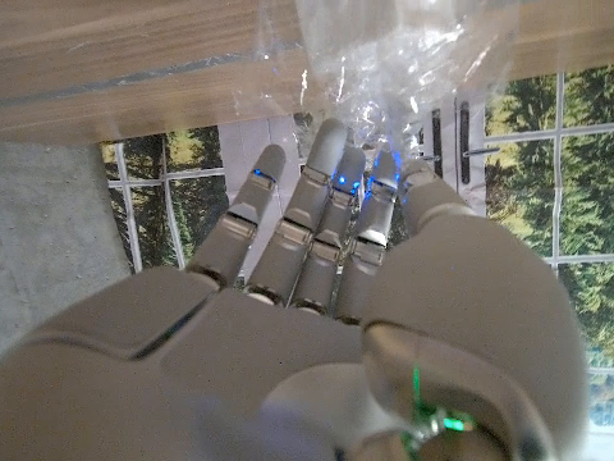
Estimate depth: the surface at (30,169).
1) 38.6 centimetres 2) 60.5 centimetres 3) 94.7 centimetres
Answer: 2
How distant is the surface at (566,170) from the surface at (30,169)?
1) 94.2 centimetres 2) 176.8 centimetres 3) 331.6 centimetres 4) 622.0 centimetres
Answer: 1
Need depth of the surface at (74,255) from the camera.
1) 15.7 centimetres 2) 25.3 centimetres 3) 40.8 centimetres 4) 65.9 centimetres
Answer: 4
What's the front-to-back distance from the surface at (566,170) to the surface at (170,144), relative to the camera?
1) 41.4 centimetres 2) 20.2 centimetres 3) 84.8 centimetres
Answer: 2
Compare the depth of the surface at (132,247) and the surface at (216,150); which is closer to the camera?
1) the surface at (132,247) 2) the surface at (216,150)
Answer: 2
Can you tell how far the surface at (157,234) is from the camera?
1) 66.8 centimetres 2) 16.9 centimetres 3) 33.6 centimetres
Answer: 1
